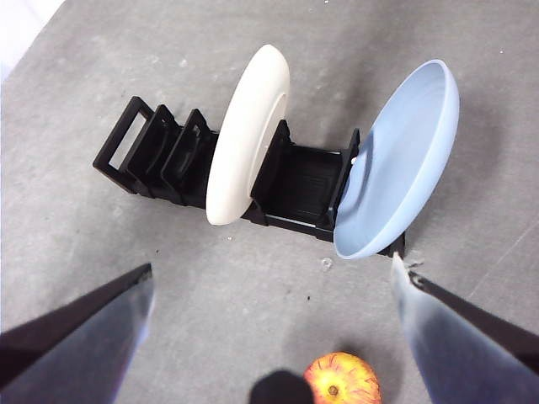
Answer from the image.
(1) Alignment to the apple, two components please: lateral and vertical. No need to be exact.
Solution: Approximately 0.05 m right and 0.19 m down.
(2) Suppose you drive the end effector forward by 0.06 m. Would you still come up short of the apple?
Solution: yes
